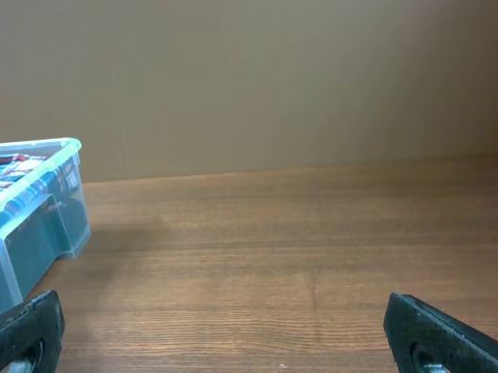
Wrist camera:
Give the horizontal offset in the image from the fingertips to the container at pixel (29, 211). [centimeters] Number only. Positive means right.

-21.3

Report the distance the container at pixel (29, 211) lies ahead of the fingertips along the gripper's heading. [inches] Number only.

9.1

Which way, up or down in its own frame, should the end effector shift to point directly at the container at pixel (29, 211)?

down

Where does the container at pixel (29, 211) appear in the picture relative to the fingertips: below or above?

above

